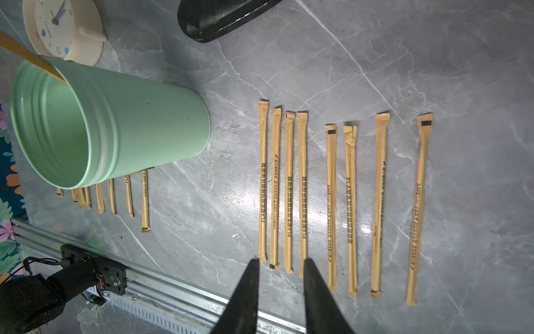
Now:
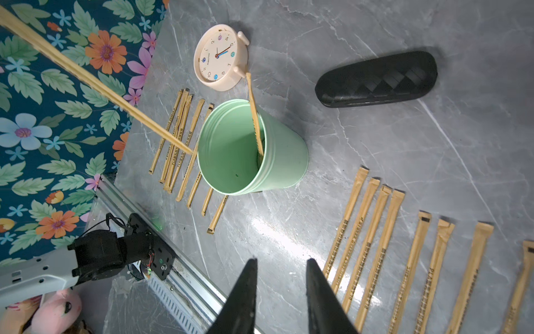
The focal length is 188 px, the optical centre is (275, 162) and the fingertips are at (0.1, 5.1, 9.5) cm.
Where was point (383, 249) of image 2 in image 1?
[304, 177]
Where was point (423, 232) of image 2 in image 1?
[333, 145]
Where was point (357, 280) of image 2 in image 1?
[290, 217]
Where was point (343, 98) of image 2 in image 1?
[208, 22]
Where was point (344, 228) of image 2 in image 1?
[265, 172]
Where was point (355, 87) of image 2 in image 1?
[213, 3]
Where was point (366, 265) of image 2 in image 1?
[294, 199]
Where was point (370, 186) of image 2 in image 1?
[274, 118]
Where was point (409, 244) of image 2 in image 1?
[325, 163]
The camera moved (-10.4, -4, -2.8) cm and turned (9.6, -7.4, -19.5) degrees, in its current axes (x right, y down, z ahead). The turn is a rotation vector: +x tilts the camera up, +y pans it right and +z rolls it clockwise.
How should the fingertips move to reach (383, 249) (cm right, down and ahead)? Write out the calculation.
Match in image 1: (304, 177)
Lens distortion: small
With the camera's turn undone = (304, 177) rotated by (-9.6, 7.4, 19.5) degrees = (318, 223)
Parallax in x = 318 - 383 = -65 px
Pixels from centre = 318 - 275 = 43 px
Depth = (focal length · move right - pixels from centre · move ahead) / parallax = (188 · (-10.4) - 43 · (-2.8)) / (-65) = (-1955.2 - (-120.4)) / (-65) = -1834.8 / (-65) = 28.2 cm
Right of the camera ≈ 16.2 cm
Down from the camera ≈ 12.2 cm
From the fingertips = (right, down, depth) - fingertips = (16.2, 12.2, 28.2) - (0.1, 5.1, 9.5) = (16.1, 7.1, 18.7) cm
If I closed now, would that point be between the fingertips? no
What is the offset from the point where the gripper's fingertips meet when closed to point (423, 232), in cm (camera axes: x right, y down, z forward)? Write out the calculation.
Match in image 1: (333, 145)
Lens distortion: small
With the camera's turn undone = (333, 145) rotated by (-9.6, 7.4, 19.5) degrees = (358, 202)
Parallax in x = 358 - 423 = -65 px
Pixels from centre = 358 - 275 = 83 px
Depth = (focal length · move right - pixels from centre · move ahead) / parallax = (188 · (-10.4) - 83 · (-2.8)) / (-65) = (-1955.2 - (-232.4)) / (-65) = -1722.8 / (-65) = 26.5 cm
Right of the camera ≈ 20.9 cm
Down from the camera ≈ 9.3 cm
From the fingertips = (right, down, depth) - fingertips = (20.9, 9.3, 26.5) - (0.1, 5.1, 9.5) = (20.8, 4.2, 17.0) cm
If I closed now, would that point be between the fingertips? no
